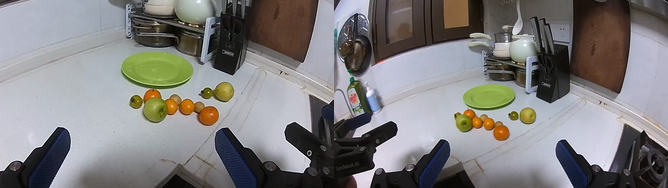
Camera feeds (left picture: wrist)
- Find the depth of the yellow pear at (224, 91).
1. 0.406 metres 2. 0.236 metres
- 1
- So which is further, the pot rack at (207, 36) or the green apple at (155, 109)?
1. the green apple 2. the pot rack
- 2
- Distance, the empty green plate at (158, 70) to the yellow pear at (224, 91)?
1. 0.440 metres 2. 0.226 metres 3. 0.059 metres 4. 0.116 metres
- 2
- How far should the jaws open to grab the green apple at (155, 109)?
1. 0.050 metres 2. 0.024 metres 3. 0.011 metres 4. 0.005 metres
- 1
